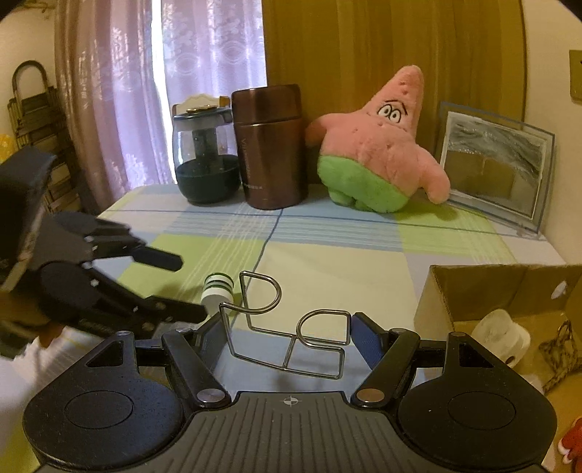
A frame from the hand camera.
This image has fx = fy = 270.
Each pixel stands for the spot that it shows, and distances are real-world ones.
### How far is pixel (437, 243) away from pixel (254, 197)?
about 28.1 cm

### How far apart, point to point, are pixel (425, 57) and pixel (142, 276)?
about 54.7 cm

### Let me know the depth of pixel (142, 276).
about 30.0 cm

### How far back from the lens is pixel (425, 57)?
about 33.2 cm

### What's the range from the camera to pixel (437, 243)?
about 32.1 cm

